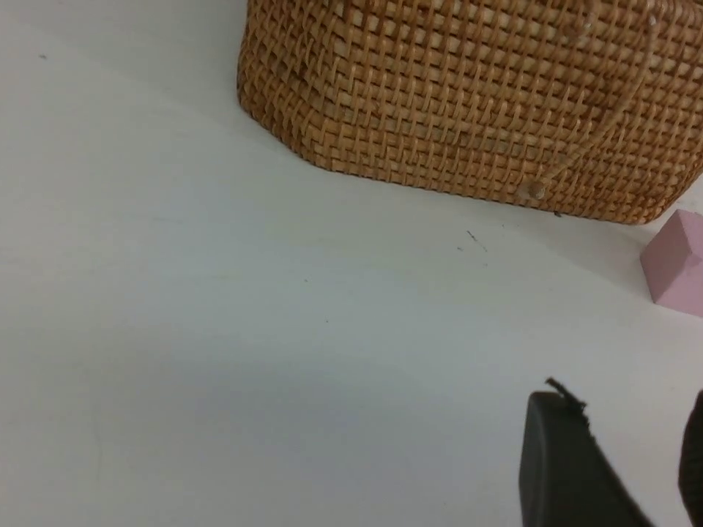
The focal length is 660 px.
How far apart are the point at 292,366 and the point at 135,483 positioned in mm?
67

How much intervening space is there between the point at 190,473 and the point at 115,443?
24 mm

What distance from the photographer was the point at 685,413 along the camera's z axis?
278mm

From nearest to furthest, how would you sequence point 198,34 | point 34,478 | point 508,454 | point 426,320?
1. point 34,478
2. point 508,454
3. point 426,320
4. point 198,34

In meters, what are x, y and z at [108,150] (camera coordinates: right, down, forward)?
(-0.107, -0.050, 0.296)

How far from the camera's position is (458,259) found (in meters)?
0.308

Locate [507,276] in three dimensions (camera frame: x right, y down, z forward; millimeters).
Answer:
(74, 6, 309)

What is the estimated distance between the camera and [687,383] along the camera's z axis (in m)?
0.290

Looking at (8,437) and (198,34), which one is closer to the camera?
(8,437)

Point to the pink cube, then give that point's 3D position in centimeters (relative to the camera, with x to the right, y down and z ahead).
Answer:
(698, 263), at (16.1, 0.0, 30.3)

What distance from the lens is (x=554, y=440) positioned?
9.2cm

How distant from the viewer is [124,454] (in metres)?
0.202

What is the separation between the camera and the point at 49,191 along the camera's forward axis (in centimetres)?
27.0

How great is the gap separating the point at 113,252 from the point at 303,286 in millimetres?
74

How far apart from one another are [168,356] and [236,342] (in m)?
0.025

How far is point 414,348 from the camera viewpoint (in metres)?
0.262

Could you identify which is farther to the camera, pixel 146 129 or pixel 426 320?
pixel 146 129

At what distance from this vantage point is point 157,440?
0.682 feet
